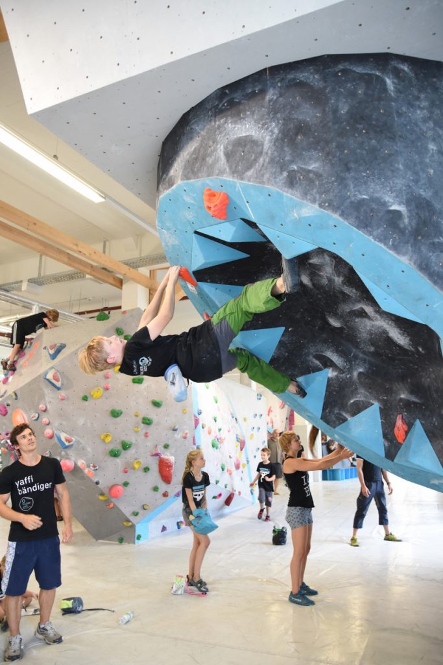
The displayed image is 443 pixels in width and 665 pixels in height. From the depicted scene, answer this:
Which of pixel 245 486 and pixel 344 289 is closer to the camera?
pixel 344 289

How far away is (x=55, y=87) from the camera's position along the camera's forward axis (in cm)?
209

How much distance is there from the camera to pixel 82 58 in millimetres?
2037

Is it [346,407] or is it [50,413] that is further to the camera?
[50,413]

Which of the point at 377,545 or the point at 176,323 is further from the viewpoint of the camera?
the point at 176,323

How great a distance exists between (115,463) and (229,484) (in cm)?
285

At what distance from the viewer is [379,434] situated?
302cm

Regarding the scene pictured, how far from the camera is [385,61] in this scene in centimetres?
184

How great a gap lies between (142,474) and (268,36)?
5211 millimetres

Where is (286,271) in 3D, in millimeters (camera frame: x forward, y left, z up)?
(2180, -301, 284)

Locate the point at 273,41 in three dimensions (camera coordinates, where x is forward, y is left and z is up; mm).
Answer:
(1785, -197, 1104)

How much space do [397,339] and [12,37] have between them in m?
2.50

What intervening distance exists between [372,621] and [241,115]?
3.38 m

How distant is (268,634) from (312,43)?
3.37 meters

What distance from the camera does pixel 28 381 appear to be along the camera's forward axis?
553 cm

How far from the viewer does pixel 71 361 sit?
18.4 feet

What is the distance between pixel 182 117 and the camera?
2219mm

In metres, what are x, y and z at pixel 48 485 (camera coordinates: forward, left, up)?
(3.13, 1.15, -1.02)

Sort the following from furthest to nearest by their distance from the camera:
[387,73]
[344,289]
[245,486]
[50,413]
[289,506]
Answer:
[245,486]
[50,413]
[289,506]
[344,289]
[387,73]

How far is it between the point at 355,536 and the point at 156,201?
4.82 metres

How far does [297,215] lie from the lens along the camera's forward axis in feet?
5.98

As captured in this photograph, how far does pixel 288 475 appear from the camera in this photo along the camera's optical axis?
154 inches

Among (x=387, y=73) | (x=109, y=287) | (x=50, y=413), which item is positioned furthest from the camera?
(x=109, y=287)
